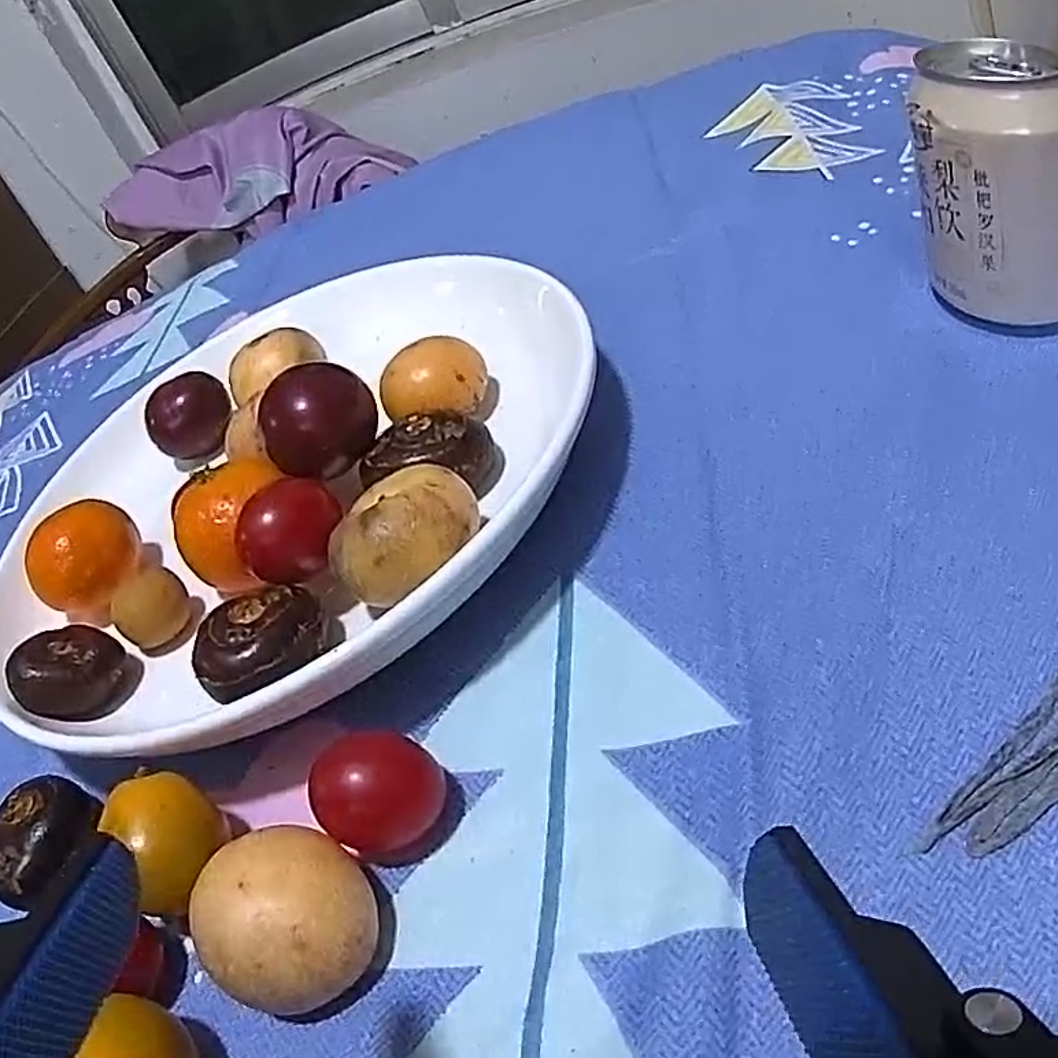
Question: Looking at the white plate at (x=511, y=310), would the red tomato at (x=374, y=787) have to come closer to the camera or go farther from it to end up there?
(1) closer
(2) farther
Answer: (2)

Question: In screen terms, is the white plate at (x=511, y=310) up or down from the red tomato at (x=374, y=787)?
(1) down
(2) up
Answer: (2)

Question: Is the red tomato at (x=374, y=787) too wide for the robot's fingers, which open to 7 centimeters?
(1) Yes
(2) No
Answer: (2)

